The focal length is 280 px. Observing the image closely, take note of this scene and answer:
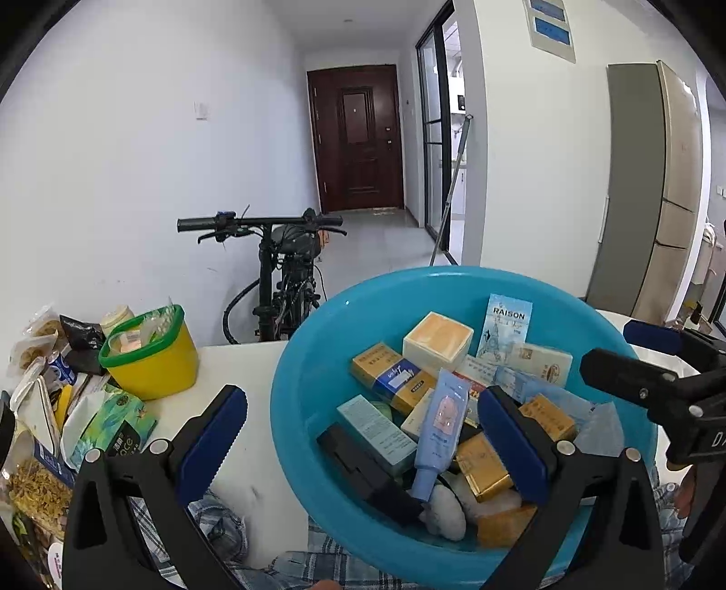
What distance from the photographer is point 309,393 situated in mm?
216

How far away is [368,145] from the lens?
3.379 meters

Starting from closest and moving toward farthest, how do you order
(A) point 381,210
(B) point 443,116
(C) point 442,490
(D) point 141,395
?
(C) point 442,490
(D) point 141,395
(B) point 443,116
(A) point 381,210

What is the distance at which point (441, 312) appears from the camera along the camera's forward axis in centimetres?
34.3

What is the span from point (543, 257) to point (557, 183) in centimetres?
45.8

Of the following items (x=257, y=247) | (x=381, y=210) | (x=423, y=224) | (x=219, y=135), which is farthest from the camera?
(x=381, y=210)

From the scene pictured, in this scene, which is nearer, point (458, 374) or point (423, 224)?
point (458, 374)

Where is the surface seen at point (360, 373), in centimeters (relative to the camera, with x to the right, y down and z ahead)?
(-0.2, 6.9, 28.4)

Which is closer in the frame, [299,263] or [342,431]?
[342,431]

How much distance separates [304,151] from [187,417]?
3.228 metres

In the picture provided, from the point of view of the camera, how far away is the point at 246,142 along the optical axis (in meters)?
1.289

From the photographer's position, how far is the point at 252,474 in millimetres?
223

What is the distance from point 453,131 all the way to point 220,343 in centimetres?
250.6

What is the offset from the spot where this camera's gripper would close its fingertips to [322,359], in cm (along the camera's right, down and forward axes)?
(-3.6, 1.4, 12.5)

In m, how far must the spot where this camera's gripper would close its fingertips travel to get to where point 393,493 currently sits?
0.073

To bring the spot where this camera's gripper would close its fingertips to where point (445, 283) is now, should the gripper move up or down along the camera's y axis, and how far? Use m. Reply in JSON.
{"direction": "up", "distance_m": 0.064}

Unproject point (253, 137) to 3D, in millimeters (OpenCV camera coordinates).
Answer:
(-661, -1026, 1374)

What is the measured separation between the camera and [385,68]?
8.955 feet

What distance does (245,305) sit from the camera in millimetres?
1360

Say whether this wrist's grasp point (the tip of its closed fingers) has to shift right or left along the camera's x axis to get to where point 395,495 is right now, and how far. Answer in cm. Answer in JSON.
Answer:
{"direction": "right", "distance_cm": 2.0}

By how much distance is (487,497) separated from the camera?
145 mm

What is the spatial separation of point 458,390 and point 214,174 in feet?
4.143

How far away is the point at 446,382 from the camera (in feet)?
0.728

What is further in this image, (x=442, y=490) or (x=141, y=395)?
(x=141, y=395)

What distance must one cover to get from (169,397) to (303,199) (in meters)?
2.844

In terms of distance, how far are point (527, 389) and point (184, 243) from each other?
1.046m

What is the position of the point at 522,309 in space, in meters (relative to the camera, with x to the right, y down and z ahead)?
(0.191, 0.004, 0.294)
